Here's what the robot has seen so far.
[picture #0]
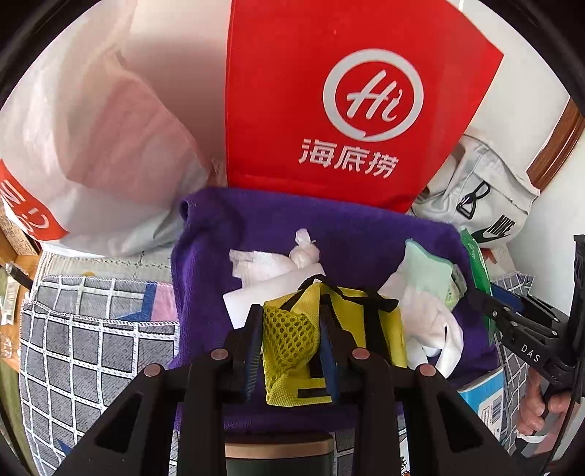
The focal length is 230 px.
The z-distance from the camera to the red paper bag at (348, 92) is 13 cm.
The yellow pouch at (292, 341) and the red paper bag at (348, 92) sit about 17 cm from each other.
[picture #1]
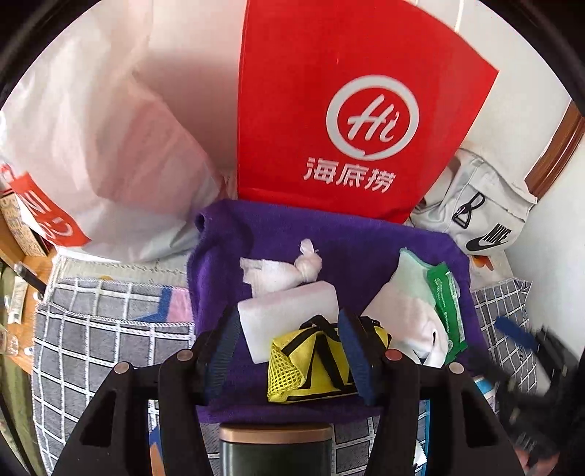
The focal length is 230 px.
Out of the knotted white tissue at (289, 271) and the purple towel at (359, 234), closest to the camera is the knotted white tissue.
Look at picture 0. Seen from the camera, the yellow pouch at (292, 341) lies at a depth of 10 cm.
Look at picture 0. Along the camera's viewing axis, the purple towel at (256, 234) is 22 cm out.
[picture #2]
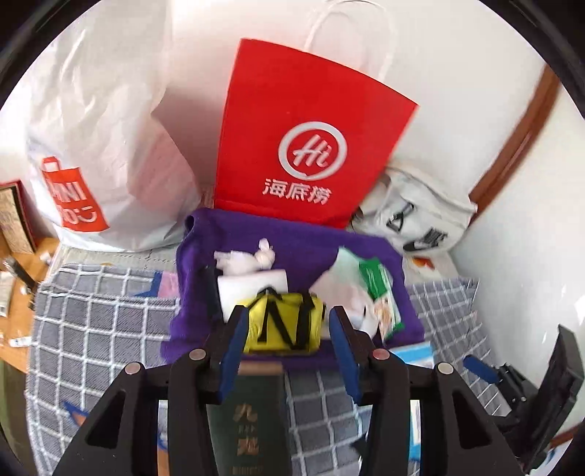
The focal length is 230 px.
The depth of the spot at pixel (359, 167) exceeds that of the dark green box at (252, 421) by 13 cm.
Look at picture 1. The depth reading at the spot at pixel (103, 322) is 17 cm.
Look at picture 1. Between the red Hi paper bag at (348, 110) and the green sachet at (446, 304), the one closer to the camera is the red Hi paper bag.
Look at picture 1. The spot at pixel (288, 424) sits 13 cm from the camera.
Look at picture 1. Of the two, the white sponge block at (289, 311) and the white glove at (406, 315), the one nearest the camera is the white sponge block.
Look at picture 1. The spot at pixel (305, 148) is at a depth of 18 cm.
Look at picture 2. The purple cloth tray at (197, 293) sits 24 cm from the camera.
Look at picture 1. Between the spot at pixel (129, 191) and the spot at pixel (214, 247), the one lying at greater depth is the spot at pixel (214, 247).
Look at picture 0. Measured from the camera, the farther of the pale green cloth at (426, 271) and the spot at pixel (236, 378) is the pale green cloth at (426, 271).
